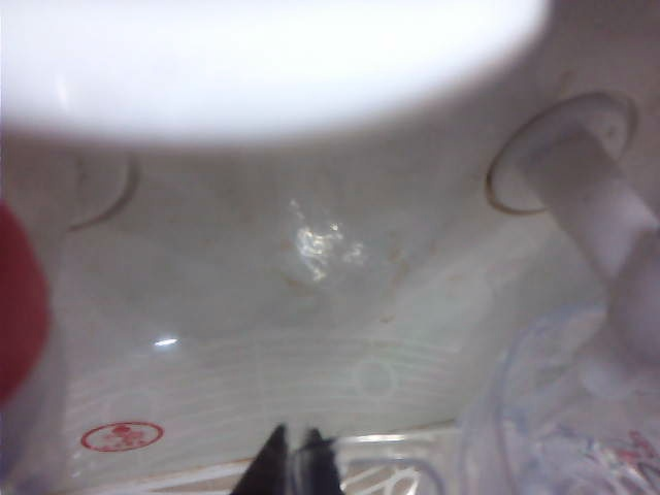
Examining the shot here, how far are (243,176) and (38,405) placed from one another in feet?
0.316

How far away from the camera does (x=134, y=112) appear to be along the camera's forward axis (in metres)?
0.072

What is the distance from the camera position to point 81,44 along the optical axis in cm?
6.4

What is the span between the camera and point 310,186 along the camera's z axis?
0.093 m

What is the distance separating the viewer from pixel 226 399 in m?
0.155

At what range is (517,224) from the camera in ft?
0.390

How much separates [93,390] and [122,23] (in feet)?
0.343

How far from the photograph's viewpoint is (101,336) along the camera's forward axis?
0.371 ft

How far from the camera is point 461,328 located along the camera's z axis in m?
0.156

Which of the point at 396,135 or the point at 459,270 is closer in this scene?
the point at 396,135

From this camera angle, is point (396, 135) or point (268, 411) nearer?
point (396, 135)

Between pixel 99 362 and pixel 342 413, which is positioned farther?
pixel 342 413

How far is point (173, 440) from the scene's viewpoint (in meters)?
0.169

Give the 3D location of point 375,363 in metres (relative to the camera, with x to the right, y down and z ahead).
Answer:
(0.013, 0.039, 0.160)

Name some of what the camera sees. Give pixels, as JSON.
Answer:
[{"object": "clear mug", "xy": [557, 414]}]

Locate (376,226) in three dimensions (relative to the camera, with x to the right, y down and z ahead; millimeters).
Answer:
(9, -5, 106)

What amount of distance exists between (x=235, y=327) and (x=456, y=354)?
86mm
